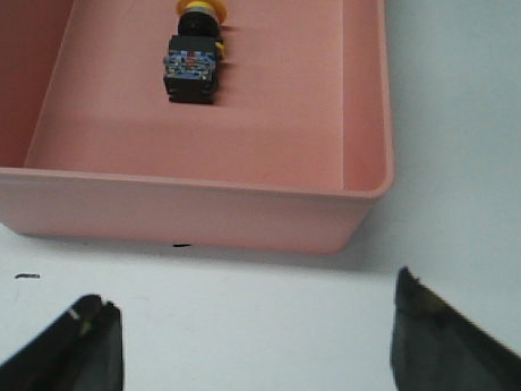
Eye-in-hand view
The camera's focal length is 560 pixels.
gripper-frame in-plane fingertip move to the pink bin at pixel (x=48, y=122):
Left 0.14 m and down 0.03 m
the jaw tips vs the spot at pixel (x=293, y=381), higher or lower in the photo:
Higher
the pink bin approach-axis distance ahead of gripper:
0.29 m
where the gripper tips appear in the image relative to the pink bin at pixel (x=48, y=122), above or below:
Below
